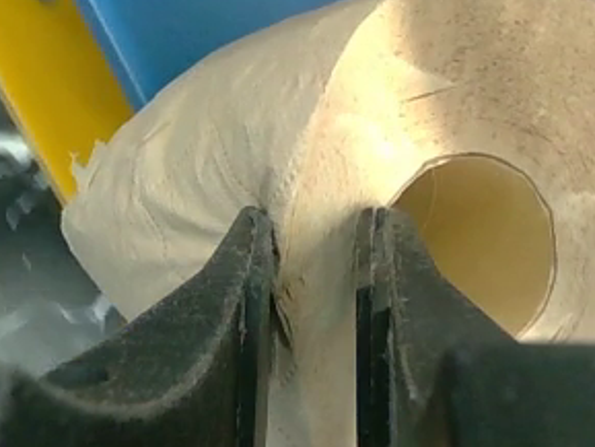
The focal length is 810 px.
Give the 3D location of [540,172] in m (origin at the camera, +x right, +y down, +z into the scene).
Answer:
(0.048, -0.010, 0.156)

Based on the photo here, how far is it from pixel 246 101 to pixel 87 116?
0.244 meters

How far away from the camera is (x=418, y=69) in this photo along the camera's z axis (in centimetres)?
14.2

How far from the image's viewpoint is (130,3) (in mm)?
242

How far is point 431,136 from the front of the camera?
145 mm

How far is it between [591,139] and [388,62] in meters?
0.048

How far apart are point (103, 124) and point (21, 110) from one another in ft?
0.117

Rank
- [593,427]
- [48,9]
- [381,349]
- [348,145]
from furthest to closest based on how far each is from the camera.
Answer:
1. [48,9]
2. [348,145]
3. [381,349]
4. [593,427]

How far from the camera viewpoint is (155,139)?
0.176 metres

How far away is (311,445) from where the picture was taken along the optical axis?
14.0 cm

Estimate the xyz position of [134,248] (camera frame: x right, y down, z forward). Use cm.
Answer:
(-3.5, 0.5, 18.3)

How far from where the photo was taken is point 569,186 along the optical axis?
158 millimetres

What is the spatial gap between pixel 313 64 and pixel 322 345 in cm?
4.7

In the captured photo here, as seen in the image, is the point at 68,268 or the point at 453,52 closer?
the point at 453,52

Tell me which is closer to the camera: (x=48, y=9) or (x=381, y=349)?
(x=381, y=349)

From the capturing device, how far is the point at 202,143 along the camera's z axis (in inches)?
6.22

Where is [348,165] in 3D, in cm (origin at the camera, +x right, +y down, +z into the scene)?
(0.9, -1.0, 13.8)

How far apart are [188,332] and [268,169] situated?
0.053 m

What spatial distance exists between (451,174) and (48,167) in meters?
0.251

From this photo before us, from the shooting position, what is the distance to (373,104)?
13.9cm

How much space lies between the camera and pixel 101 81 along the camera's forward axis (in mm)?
373

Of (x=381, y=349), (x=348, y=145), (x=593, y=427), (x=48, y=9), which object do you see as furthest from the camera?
(x=48, y=9)

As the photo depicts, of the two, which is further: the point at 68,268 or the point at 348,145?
the point at 68,268
